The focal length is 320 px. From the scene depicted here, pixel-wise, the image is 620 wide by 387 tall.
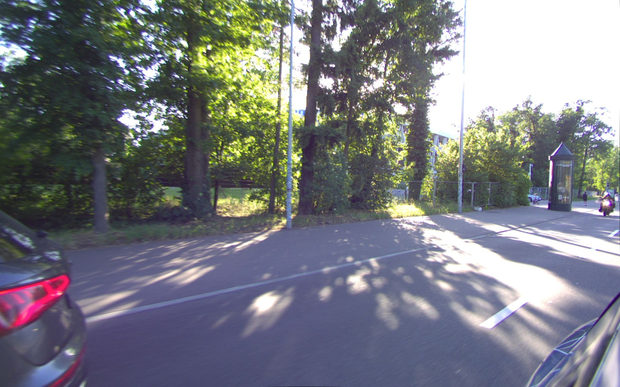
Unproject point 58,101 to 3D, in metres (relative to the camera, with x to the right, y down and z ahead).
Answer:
(-6.15, -2.11, 7.95)

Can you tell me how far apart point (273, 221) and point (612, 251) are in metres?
10.0

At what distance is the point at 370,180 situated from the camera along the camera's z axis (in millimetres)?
18502

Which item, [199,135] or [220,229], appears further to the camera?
[199,135]

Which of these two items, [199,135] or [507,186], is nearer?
[199,135]

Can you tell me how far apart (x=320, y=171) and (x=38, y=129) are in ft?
31.2

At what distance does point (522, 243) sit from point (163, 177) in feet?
45.1

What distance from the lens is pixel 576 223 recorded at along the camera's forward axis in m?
14.9

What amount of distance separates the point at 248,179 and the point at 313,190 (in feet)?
17.6

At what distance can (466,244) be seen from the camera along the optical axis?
9.11 meters

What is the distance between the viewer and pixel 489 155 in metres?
27.8

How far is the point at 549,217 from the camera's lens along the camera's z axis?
59.1 feet

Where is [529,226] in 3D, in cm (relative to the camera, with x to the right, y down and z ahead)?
(971, 153, 1391)

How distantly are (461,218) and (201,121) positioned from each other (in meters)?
13.5

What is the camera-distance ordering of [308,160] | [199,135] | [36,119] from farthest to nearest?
[308,160]
[199,135]
[36,119]

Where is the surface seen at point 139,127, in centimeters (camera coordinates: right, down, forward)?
(-690, -249, 1329)

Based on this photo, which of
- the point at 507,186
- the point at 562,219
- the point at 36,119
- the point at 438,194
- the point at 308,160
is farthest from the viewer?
the point at 507,186

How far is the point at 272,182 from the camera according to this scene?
1563cm

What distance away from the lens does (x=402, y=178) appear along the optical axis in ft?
68.6

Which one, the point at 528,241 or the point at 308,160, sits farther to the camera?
the point at 308,160

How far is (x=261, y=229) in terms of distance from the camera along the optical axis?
37.1 feet

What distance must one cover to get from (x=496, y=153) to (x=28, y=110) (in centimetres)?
3192

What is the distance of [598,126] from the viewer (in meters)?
60.5
